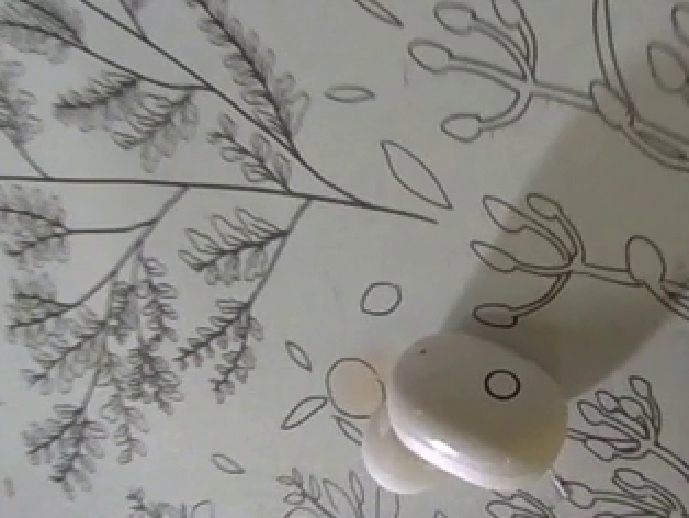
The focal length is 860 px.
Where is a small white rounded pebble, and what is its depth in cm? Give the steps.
Position in the image: (475, 409)
Edges: (394, 373), (560, 449)
Apparent size = √((560 − 394)² + (449 − 373)²) = 183 px
Real size ≈ 2.1 cm
Depth = focal length × real size / apparent size = 860 × 2.1 / 183 = 9.9 cm
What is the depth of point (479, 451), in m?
0.094
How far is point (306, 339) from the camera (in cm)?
11.7
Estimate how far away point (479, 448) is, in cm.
9.4
